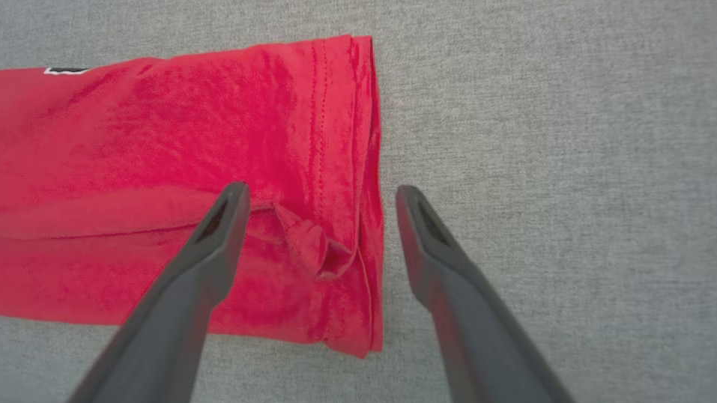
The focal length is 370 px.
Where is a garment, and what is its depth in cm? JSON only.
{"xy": [37, 177], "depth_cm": 20.1}
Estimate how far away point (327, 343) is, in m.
0.156
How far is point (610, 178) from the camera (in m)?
0.145
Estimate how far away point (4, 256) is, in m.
0.203
